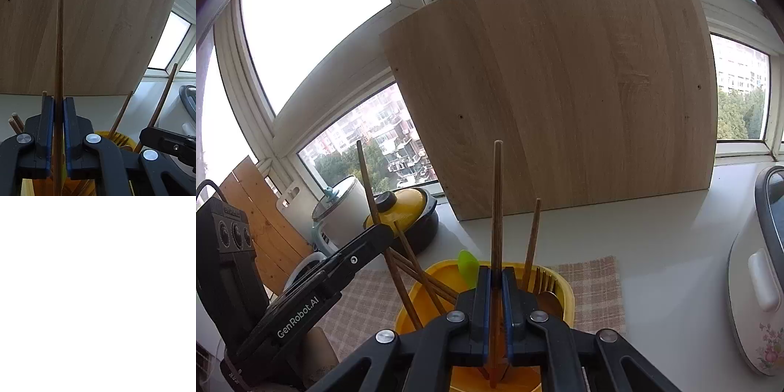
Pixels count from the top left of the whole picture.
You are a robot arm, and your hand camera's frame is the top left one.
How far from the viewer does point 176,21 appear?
0.752 m

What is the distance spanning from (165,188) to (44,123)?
0.213ft

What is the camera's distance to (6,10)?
0.264 meters

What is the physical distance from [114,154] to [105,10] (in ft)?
1.209

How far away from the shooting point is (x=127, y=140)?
23.4cm

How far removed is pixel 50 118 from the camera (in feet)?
0.322

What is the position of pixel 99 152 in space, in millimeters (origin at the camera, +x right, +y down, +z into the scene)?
(2, 24, 79)

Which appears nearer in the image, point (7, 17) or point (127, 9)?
point (7, 17)

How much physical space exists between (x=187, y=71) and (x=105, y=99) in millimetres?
899

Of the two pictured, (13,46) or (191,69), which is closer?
(13,46)

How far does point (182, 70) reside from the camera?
44.54 inches

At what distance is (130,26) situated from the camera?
44.5cm

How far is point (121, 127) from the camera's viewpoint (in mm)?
488

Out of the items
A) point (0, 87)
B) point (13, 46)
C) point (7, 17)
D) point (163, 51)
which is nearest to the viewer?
point (7, 17)

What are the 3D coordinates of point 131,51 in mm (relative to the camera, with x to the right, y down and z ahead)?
(98, -127, 508)

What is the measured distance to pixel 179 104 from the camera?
0.435 meters

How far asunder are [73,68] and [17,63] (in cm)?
13.4
